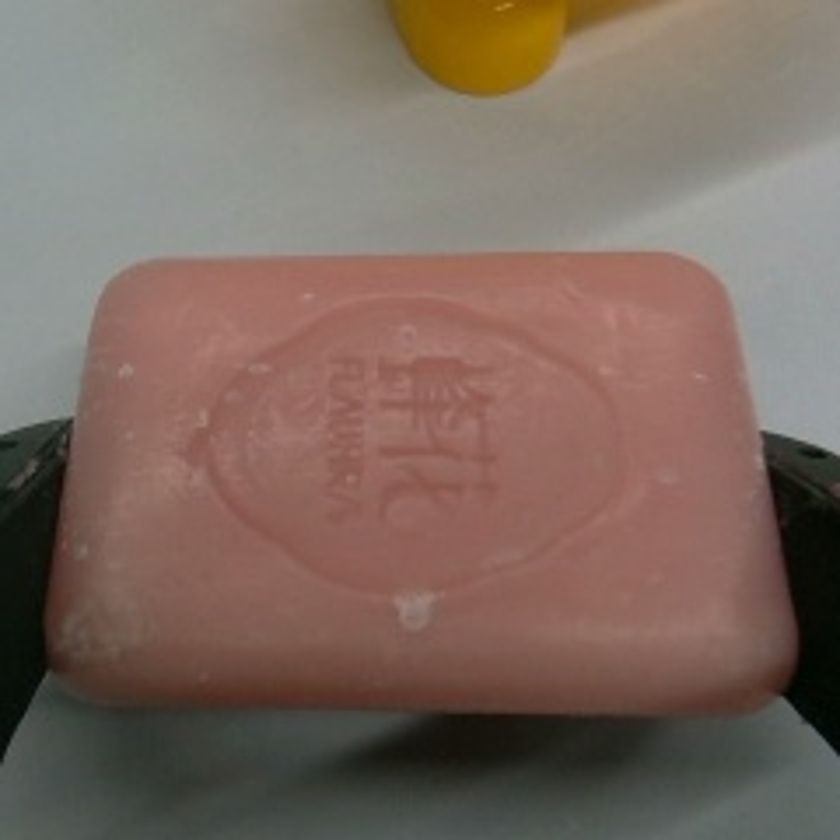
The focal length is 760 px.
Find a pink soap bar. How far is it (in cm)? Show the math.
Pixel: (418, 498)
Opposite edges: (68, 484), (768, 484)
Span in pixels = 768 - 68 = 700 px
Real span ≈ 7.1 cm
Distance from the camera = focal length × real span / span in pixels = 760 × 7.1 / 700 = 7.7 cm
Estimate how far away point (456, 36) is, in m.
0.129
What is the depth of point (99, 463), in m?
0.079
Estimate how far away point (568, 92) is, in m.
0.134
